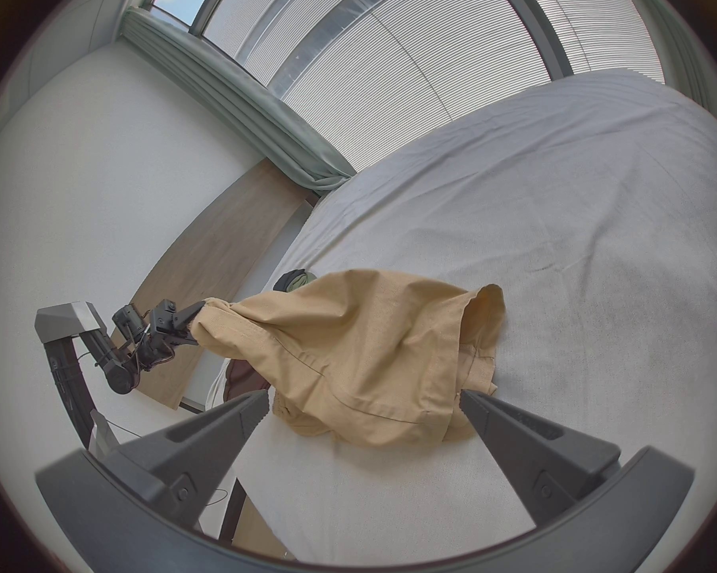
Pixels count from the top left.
- Looking at this photo, what's the depth of the surface at (244, 169)?
a. 20.0 inches
b. 42.8 inches
- b.
- What's the depth of the surface at (231, 220) in this frame?
a. 37.6 inches
b. 78.0 inches
- a.
- Which is farther away in this picture, the surface at (518, 132) or the surface at (546, 284)?
a. the surface at (518, 132)
b. the surface at (546, 284)
- a.
